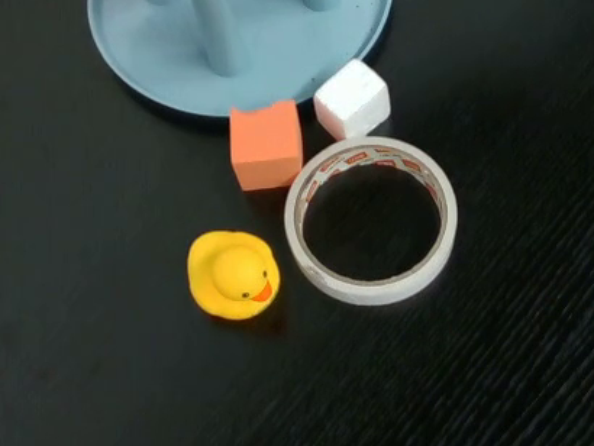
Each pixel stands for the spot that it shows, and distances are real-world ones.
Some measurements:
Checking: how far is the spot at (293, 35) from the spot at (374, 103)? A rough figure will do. about 9 centimetres
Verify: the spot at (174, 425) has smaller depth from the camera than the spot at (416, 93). yes
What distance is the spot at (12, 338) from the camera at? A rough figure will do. about 52 centimetres
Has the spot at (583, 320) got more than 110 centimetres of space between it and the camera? no
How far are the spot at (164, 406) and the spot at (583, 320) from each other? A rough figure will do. about 24 centimetres
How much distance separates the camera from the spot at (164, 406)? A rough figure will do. about 49 centimetres
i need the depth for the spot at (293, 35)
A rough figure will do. about 60 centimetres
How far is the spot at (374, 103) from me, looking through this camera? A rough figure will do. about 54 centimetres
